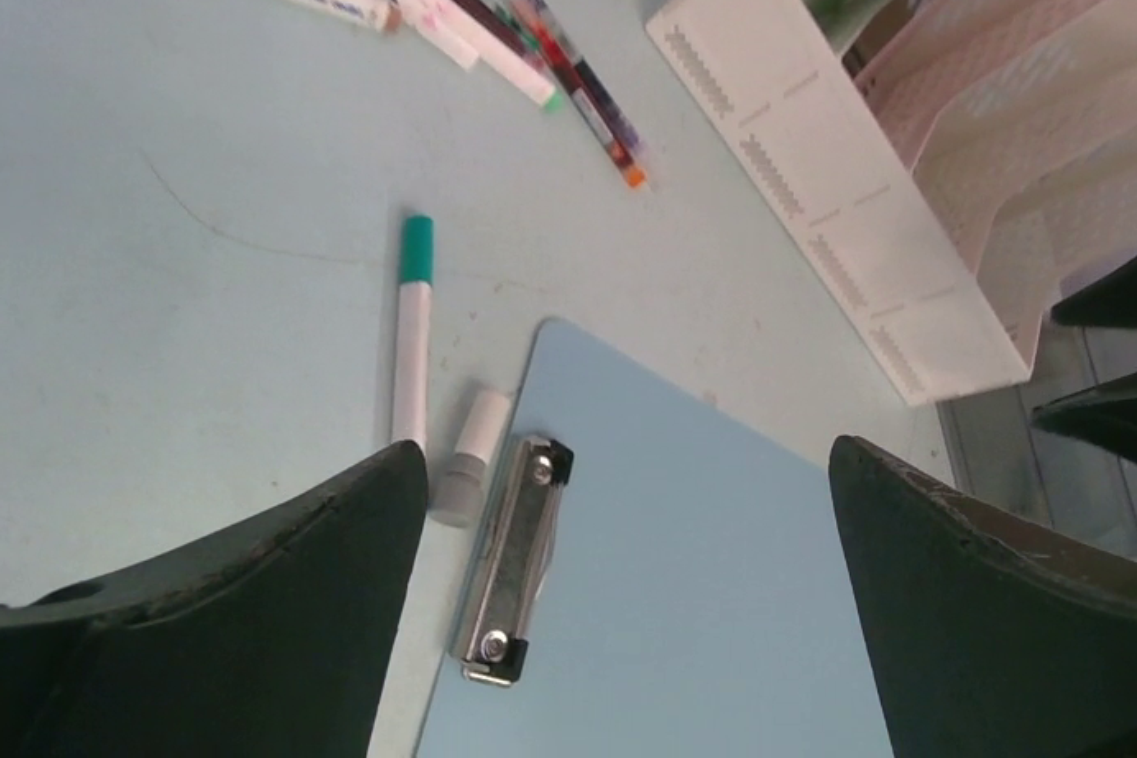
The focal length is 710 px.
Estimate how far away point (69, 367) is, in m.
0.213
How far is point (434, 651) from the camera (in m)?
0.262
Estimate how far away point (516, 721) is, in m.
0.275
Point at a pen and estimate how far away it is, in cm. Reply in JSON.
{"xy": [416, 235], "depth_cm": 29.2}
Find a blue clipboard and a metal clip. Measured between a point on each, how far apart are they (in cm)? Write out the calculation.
Blue clipboard: pixel (697, 658), depth ≈ 34.0 cm
Metal clip: pixel (518, 536), depth ≈ 28.9 cm
Gap across the image ≈ 10.6 cm
Depth gap = 34.0 − 28.9 = 5.1 cm
Total distance = √(gap across the image² + depth gap²) = √(10.6² + 5.1²) = 11.8 cm
